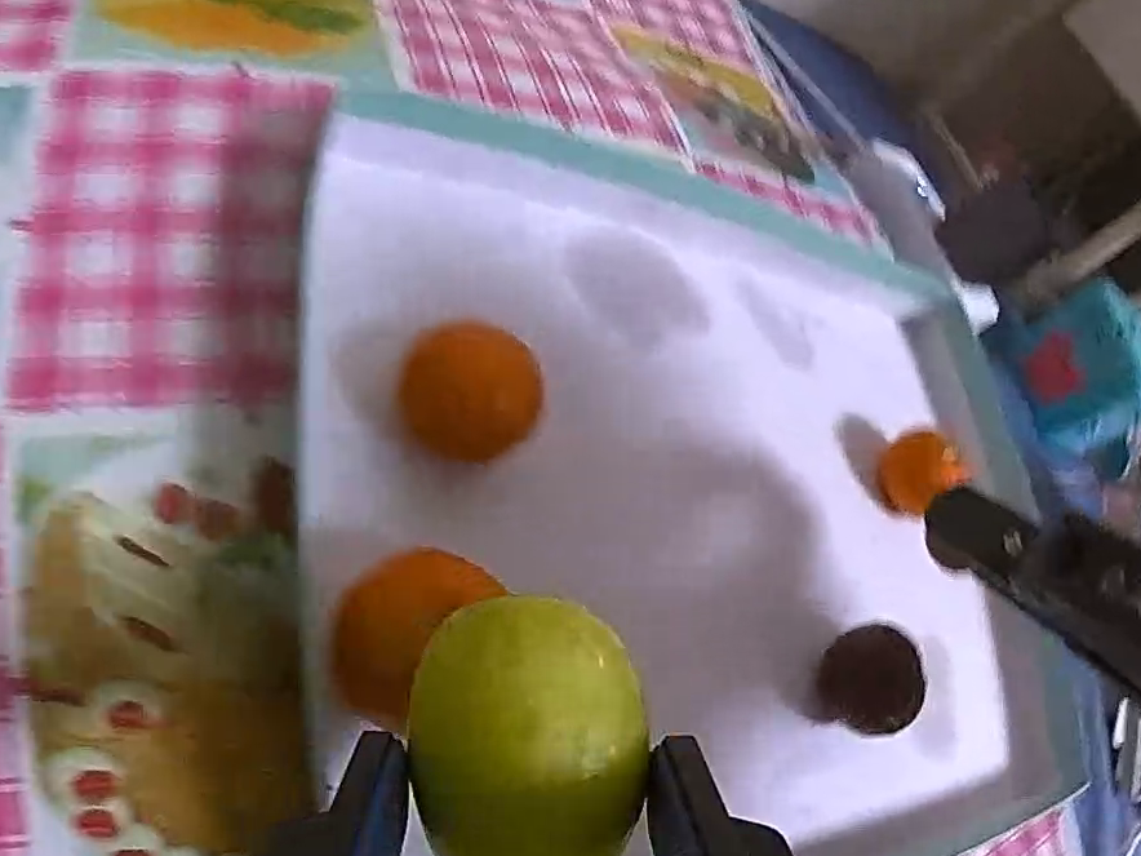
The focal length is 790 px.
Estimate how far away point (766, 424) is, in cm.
25.9
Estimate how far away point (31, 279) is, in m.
0.167
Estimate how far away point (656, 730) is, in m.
0.200
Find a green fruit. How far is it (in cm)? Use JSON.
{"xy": [529, 722], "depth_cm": 10.1}
